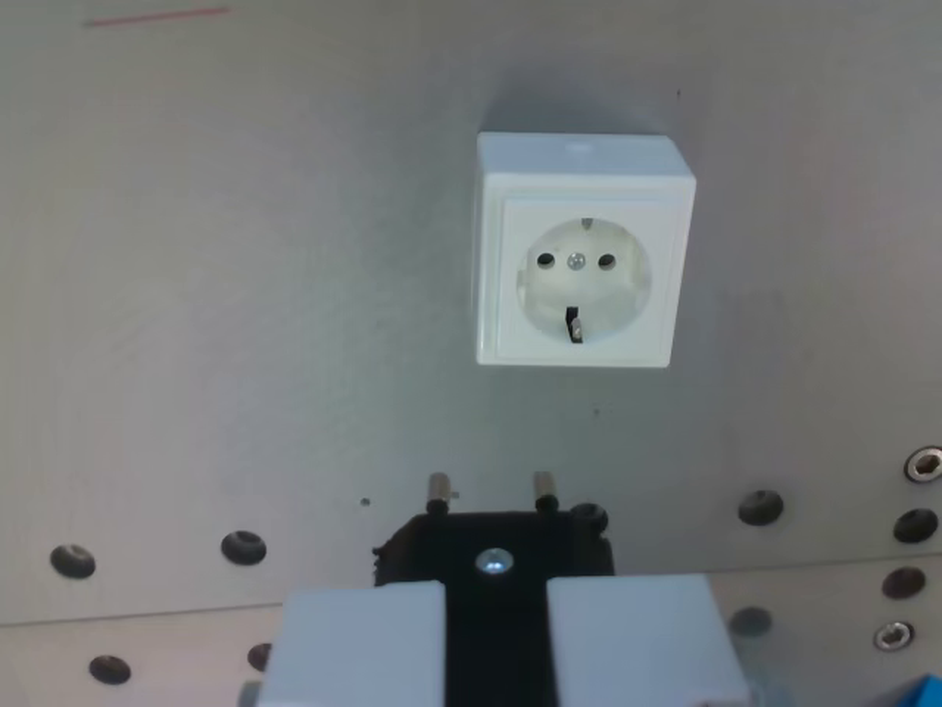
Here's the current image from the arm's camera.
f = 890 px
<question>Any idea how wide the white square socket is (mm)? Roughly is fine. Number only.</question>
<answer>58</answer>
<question>What depth does the camera see the grey metal plate @ (237, 320) at (mm)? Roughly is fine. Number only.</question>
<answer>315</answer>
<question>Measure how far the white square socket @ (583, 214) and the grey metal plate @ (237, 320) are from each other. [mm] Roughly is fine. Number only.</question>
<answer>137</answer>
